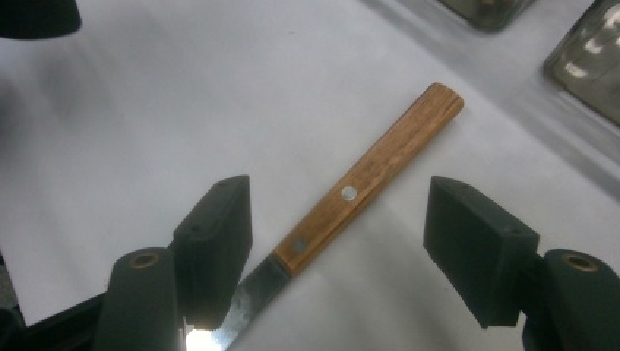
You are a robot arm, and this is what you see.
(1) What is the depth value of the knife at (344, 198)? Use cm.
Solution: Measured from the camera, the knife at (344, 198) is 12.2 cm away.
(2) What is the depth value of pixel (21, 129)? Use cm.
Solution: Measured from the camera, pixel (21, 129) is 16.5 cm away.
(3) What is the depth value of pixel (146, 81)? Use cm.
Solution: Measured from the camera, pixel (146, 81) is 16.6 cm away.
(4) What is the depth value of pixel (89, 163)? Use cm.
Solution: Measured from the camera, pixel (89, 163) is 15.4 cm away.
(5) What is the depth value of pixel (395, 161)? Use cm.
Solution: Measured from the camera, pixel (395, 161) is 12.4 cm away.
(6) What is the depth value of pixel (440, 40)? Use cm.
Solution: Measured from the camera, pixel (440, 40) is 15.5 cm away.
